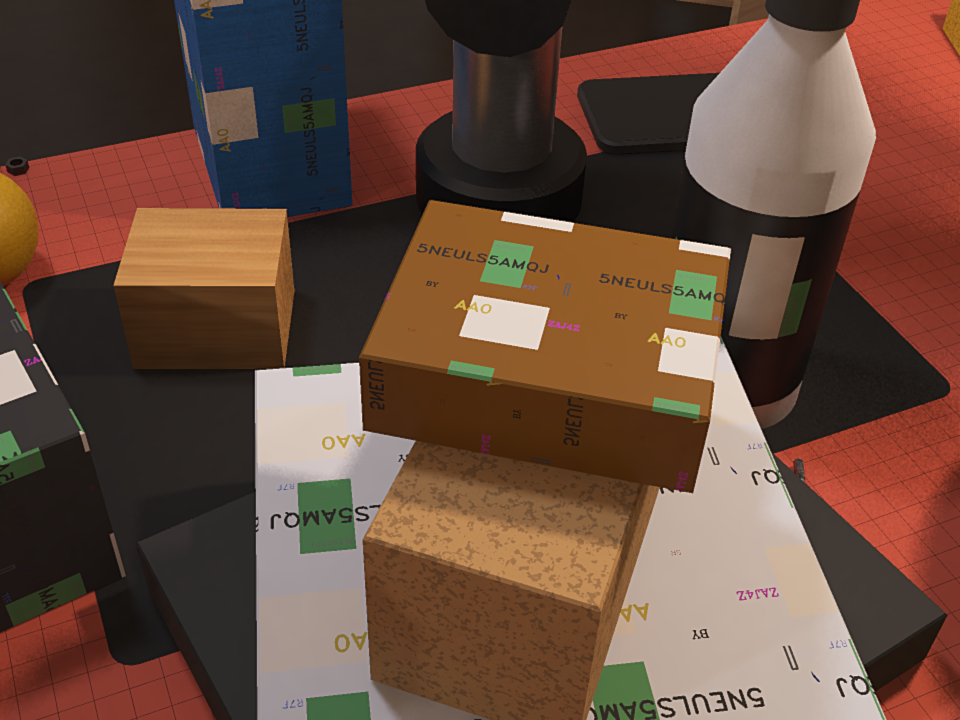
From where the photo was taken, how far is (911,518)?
18.15 inches

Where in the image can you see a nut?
(17, 166)

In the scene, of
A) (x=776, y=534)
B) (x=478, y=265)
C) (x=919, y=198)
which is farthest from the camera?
(x=919, y=198)

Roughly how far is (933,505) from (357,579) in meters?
0.240

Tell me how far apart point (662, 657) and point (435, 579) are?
89 mm

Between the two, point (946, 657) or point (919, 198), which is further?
point (919, 198)

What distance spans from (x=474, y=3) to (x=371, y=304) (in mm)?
141

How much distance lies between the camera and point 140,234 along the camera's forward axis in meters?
0.501

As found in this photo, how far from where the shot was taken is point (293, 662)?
340 mm

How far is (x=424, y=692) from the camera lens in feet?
1.085

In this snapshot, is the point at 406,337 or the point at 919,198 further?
the point at 919,198

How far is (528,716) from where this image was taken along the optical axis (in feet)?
1.051

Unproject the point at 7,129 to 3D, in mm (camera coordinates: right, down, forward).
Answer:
(-751, -366, 1882)

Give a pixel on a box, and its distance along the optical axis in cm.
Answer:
(550, 345), 30.3 cm

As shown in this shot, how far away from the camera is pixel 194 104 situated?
607 mm

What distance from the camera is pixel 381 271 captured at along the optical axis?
56.1 centimetres

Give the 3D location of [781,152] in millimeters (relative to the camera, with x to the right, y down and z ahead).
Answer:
(102, -70, 402)

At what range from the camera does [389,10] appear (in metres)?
2.214

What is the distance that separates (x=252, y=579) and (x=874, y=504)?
0.794ft
